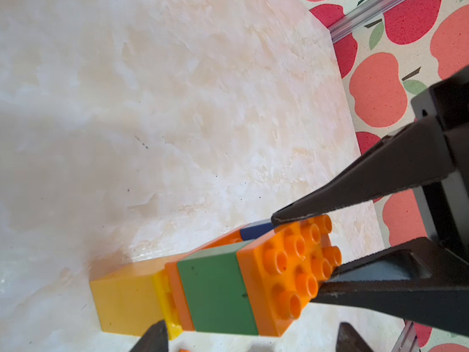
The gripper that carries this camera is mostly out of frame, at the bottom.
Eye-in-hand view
Measured along the approach axis, the fingertips are short of the green brick at (214, 285) by 2.3 centimetres.
Distance from the claw tips to the orange brick at (290, 259) is estimated at 2.8 centimetres.
The off-center distance of the green brick at (214, 285) from the gripper centerline is 1.6 centimetres left.
